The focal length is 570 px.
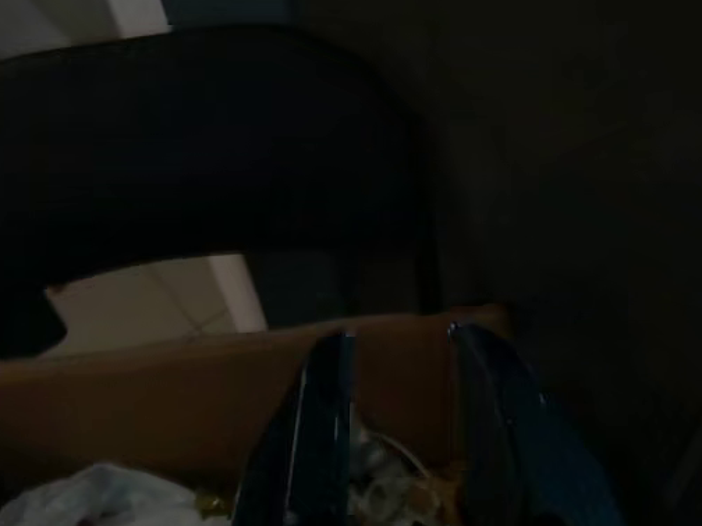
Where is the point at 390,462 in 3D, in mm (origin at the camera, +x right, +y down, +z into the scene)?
(31, 158, 447)

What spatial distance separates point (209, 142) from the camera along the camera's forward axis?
458mm

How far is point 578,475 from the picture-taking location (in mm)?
70

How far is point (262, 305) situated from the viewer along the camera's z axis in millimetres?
839

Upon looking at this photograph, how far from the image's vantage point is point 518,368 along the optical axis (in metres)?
0.091

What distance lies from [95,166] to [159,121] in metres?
0.063

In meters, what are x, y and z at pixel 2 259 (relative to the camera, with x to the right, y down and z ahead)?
(-0.288, -0.003, 0.471)

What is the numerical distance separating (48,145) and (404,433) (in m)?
0.364

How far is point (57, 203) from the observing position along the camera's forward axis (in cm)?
46.3

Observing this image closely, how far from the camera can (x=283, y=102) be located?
45.3 centimetres

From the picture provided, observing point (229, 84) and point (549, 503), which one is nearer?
point (549, 503)

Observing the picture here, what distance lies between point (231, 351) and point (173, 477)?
14.4 centimetres

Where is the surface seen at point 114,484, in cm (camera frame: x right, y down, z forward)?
(-17.6, 16.6, 42.4)

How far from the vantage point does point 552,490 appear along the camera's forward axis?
0.067 meters

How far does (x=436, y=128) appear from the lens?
0.456 metres

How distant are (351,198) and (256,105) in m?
0.106

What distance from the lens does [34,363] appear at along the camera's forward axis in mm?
386

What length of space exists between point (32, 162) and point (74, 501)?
0.263 m

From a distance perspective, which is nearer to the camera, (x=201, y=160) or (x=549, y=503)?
(x=549, y=503)

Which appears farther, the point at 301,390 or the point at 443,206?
the point at 443,206

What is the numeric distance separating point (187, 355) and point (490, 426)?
33.2 cm
